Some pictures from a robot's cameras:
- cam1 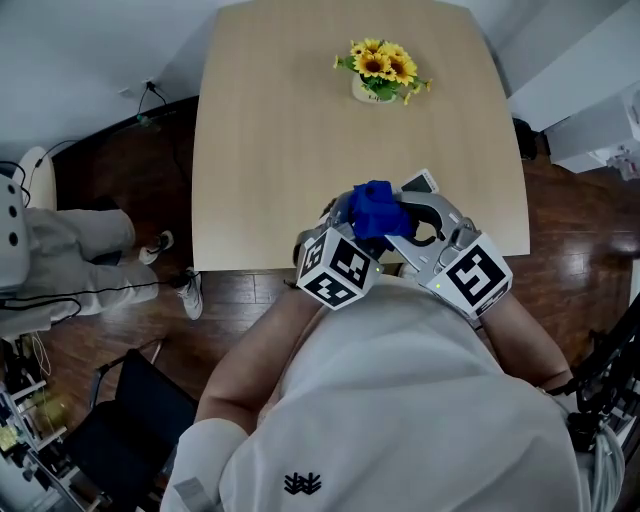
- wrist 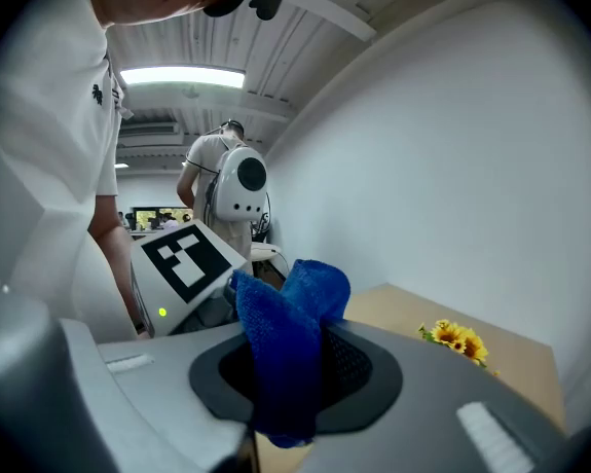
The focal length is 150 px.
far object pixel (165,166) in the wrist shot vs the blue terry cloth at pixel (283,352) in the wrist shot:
Pixel (165,166) in the wrist shot.
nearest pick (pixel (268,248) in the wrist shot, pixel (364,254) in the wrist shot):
Pixel (364,254) in the wrist shot.
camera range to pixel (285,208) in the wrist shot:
226 cm.
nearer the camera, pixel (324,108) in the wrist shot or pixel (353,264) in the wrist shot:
Pixel (353,264) in the wrist shot.
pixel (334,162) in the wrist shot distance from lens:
129 cm.
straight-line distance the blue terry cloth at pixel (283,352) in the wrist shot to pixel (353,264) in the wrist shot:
116 cm.
